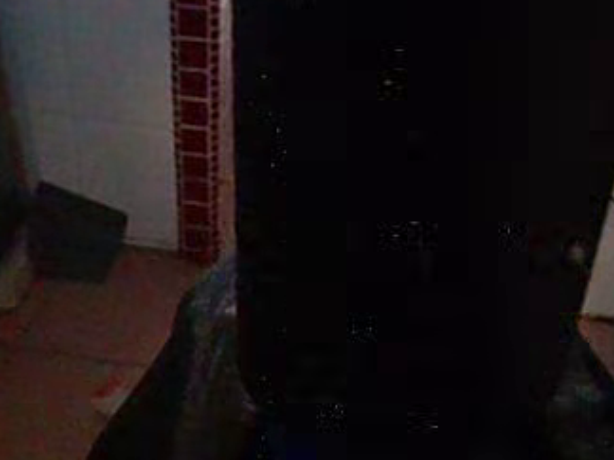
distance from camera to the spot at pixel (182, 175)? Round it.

Roughly 51 inches.

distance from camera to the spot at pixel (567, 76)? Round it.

Roughly 2 inches.

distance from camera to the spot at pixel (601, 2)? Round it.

Roughly 2 inches.

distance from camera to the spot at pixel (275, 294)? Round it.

Roughly 2 inches.

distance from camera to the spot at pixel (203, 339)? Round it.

Roughly 3 inches.

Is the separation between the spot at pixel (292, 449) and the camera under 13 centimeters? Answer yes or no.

Yes.

